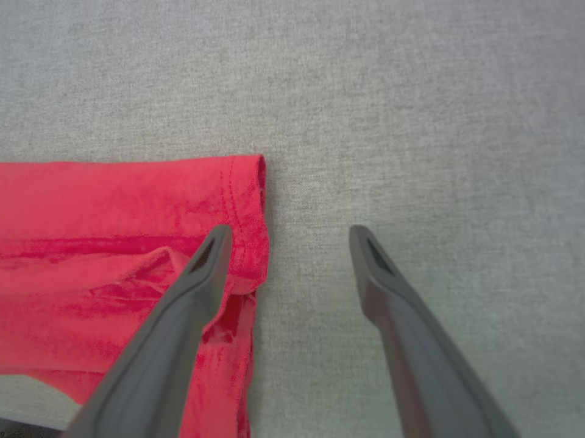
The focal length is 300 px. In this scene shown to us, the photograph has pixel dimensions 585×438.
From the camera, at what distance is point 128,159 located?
16.1 cm

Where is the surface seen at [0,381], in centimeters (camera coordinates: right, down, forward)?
(-17.5, 9.8, 16.7)

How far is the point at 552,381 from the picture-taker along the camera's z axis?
122 mm

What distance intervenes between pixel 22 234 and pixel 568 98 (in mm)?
283

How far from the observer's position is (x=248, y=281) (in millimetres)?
138

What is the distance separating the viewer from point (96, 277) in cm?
14.4

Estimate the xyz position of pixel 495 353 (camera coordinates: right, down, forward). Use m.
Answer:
(0.087, 0.058, 0.126)

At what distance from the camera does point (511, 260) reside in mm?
129

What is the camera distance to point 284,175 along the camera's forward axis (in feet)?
0.48

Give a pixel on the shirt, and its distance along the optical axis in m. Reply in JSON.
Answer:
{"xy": [60, 333], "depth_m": 0.148}

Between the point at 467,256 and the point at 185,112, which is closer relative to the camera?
the point at 467,256

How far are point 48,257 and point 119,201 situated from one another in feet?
0.18

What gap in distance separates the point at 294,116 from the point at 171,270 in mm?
96

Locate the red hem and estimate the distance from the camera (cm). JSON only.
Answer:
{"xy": [245, 201], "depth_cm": 13.3}

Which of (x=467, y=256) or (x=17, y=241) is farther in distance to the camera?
(x=17, y=241)

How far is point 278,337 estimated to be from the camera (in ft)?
0.46

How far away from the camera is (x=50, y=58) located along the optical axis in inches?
7.24

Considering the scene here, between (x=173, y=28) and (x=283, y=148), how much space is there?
0.10m
